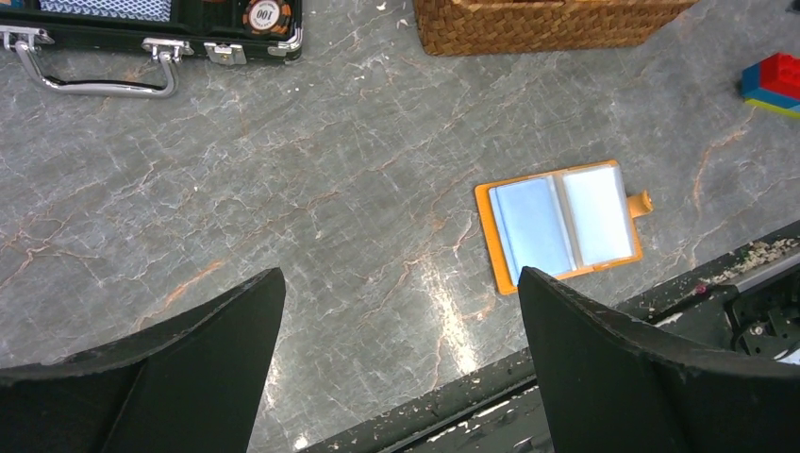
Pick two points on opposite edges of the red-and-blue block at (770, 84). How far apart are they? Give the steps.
Actual size ≈ 5.3 cm
Edge pixels: (770, 58), (770, 104)
Size in pixels = 104 - 58 = 46 px
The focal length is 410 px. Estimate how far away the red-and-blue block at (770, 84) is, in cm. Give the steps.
Depth = focal length × actual size / size in pixels = 410 × 5.3 / 46 = 47.2 cm
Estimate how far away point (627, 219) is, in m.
0.399
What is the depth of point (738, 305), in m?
0.423
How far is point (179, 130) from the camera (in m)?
0.338
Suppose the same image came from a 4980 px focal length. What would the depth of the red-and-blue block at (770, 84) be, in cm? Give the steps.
Depth = focal length × actual size / size in pixels = 4980 × 5.3 / 46 = 573.8 cm
